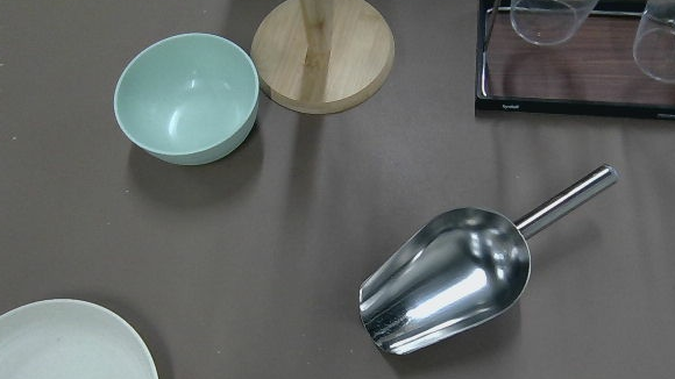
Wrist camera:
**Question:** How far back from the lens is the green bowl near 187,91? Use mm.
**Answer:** about 541 mm

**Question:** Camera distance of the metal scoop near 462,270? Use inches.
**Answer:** about 17.6 in

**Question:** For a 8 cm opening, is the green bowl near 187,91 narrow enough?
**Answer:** no

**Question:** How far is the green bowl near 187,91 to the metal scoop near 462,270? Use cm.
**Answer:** about 32.7 cm

